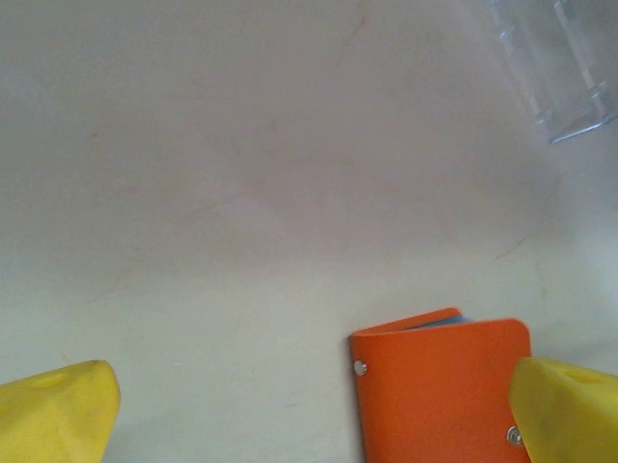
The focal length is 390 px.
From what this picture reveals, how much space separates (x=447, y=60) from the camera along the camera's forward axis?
0.23m

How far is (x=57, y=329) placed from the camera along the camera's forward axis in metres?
0.13

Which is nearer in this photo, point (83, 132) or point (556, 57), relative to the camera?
point (83, 132)

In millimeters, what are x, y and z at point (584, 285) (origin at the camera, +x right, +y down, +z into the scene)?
(181, 35, 256)

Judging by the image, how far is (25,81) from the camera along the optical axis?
0.14 metres

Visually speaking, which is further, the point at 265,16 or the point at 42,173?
the point at 265,16

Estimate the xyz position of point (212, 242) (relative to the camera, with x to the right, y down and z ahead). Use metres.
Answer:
(-0.038, 0.004, 0.156)

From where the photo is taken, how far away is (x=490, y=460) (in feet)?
0.54

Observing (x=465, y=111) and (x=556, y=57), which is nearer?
(x=465, y=111)

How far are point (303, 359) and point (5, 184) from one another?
5.00 inches

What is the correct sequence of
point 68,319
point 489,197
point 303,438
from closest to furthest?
point 68,319 → point 303,438 → point 489,197

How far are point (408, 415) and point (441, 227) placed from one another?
3.78 inches

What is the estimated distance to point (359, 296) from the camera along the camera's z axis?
7.17 inches

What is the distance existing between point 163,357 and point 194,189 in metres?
0.07

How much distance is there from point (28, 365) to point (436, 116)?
0.21 metres

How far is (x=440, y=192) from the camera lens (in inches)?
8.34

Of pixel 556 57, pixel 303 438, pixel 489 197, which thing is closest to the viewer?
pixel 303 438

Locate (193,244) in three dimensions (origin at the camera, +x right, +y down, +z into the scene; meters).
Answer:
(-0.045, 0.005, 0.153)

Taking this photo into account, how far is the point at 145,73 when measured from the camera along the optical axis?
0.503ft

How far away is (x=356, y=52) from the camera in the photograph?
0.20 m

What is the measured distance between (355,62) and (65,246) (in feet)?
0.51

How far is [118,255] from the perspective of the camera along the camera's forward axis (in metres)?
0.14

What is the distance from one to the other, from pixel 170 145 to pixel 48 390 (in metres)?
0.10
